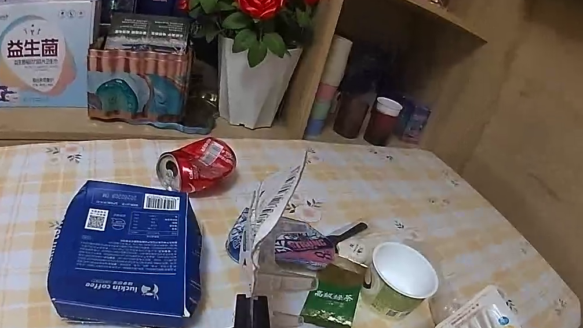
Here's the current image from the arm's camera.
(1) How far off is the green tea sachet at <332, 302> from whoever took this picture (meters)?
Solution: Roughly 0.363 meters from the viewpoint.
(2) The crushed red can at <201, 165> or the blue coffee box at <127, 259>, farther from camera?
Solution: The crushed red can, I'd say.
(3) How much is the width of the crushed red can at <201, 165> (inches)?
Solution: My estimate is 4.3 inches.
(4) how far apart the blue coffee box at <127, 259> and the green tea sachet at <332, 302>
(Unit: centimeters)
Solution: My estimate is 21.3 centimeters.
